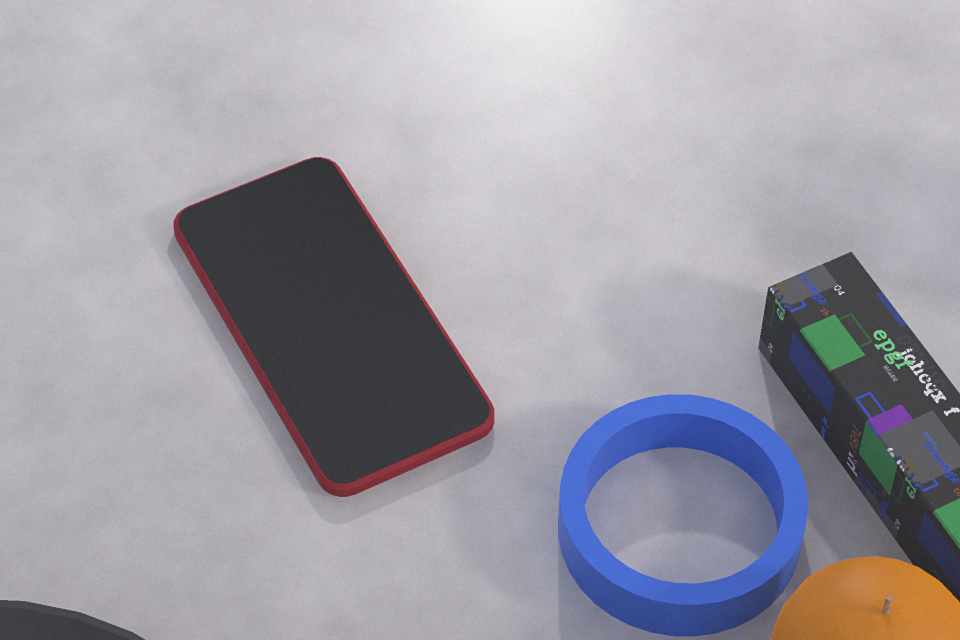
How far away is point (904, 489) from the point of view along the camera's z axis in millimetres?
960

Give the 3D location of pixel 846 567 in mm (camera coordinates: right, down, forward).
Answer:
(130, 88, 910)

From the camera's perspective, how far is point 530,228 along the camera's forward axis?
1076 millimetres

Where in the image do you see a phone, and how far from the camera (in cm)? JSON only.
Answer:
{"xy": [333, 326], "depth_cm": 103.5}

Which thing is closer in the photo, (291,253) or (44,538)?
(44,538)

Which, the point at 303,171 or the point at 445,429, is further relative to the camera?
the point at 303,171

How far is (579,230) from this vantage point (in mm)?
1075

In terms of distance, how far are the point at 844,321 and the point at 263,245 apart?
0.24 metres

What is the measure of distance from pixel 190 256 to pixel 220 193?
35mm

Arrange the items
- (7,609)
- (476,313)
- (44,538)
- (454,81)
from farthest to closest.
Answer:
(454,81) > (476,313) > (44,538) > (7,609)

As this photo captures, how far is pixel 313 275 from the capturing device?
1.05 m

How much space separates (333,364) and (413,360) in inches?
1.26

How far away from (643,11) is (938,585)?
1.137 ft

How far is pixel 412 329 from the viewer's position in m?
1.03

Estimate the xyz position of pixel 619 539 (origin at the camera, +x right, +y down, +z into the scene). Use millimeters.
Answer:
(54, 85, 986)

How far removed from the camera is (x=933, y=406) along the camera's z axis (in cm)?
97.2

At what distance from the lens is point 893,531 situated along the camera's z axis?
984 millimetres

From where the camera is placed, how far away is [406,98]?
1118 millimetres
